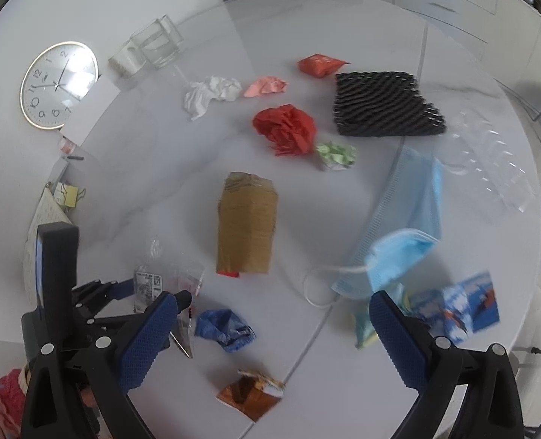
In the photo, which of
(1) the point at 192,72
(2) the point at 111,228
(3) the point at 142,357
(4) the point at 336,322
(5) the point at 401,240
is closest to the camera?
(3) the point at 142,357

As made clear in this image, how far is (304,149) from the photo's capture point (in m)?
0.224

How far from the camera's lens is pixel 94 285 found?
19.8cm

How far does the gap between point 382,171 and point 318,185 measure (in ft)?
0.231

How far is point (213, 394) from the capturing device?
19.1cm

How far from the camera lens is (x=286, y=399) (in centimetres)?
17.5

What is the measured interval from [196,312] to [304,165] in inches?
7.72

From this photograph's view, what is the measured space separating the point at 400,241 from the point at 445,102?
0.802 ft

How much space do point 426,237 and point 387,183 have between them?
0.249 ft

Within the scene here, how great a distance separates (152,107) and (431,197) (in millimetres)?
475

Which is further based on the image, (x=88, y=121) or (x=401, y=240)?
(x=88, y=121)

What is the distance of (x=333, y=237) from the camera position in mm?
215

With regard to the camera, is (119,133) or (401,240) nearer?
(401,240)

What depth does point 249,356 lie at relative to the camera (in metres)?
0.198

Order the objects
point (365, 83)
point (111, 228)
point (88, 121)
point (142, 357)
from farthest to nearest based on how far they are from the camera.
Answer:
point (88, 121) → point (111, 228) → point (365, 83) → point (142, 357)

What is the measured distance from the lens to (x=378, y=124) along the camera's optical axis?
21.6 cm

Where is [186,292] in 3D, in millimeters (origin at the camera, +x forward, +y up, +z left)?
(210, -71, 83)

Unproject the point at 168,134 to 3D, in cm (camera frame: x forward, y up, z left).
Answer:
(32.9, 13.7, 16.3)

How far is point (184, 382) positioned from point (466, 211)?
14.36 inches

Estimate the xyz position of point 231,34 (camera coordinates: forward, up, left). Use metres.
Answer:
(0.409, 0.432, 0.091)

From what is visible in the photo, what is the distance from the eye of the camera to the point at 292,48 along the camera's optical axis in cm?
33.1

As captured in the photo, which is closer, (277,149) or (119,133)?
(277,149)

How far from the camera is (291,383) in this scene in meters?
0.180
